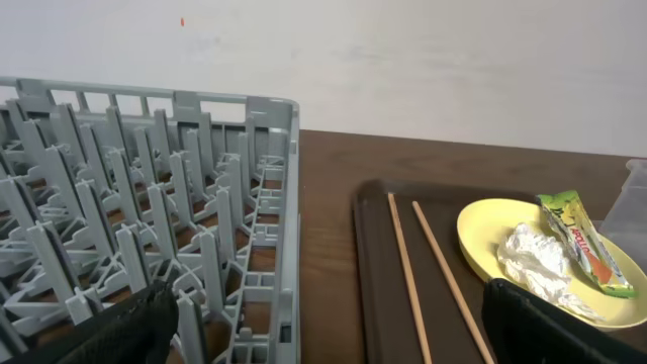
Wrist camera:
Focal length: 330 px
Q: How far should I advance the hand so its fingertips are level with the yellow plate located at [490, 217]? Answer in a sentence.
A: The forward distance from the fingertips along the gripper's axis to the yellow plate located at [490, 217] is 27.6 centimeters.
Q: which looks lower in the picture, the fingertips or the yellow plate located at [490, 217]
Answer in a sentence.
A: The fingertips are lower in the picture.
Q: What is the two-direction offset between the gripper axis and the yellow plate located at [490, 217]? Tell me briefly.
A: It's 20.6 centimeters right and 14.7 centimeters down.
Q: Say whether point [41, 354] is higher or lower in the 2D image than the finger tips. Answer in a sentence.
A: In the 2D image, point [41, 354] appears lower than the finger tips.
